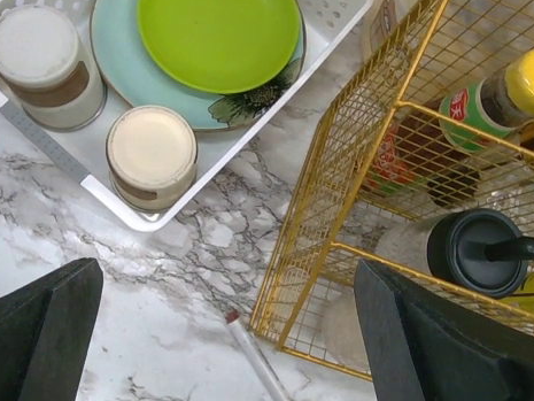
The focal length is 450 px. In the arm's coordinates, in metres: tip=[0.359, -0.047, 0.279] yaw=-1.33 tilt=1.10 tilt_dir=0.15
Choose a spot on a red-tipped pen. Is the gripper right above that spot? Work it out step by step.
Red-tipped pen: at (267, 375)
Where the gripper would land: (185, 296)
Error right in the picture ≈ 0.072 m
Error up in the picture ≈ -0.068 m
Picture right, in the arm's axes = (cos(yaw), sin(yaw)) = (cos(-1.33), sin(-1.33)) = (0.238, -0.971)
Picture up, in the arm's axes = (-sin(yaw), cos(yaw)) = (0.971, 0.238)
Move = error right × picture right + error up × picture up = 0.072 × (0.238, -0.971) + (-0.068) × (0.971, 0.238) = (-0.049, -0.086) m
Target = tip + move = (0.359, -0.047) + (-0.049, -0.086) = (0.310, -0.133) m
Length of the move = √((-0.049)² + (-0.086)²) = 0.099 m
Lined up (within 0.02 m)? 0.099 ≥ 0.02, so no
